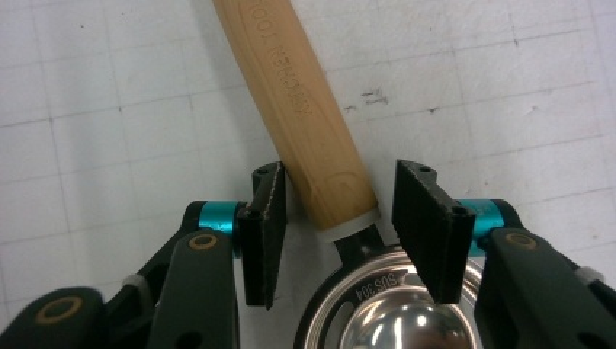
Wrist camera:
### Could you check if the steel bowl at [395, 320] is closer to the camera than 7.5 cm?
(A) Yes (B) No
(B)

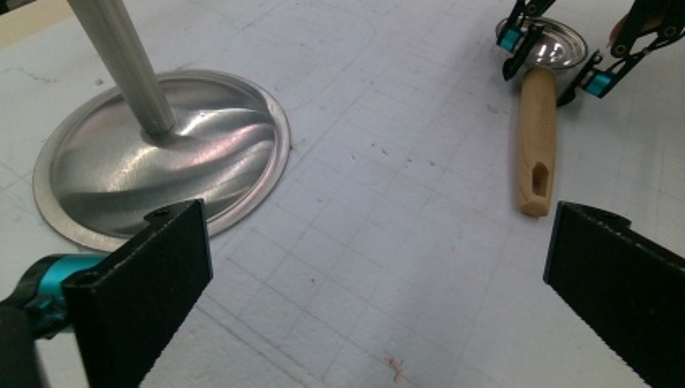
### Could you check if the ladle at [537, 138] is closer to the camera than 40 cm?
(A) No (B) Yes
(B)

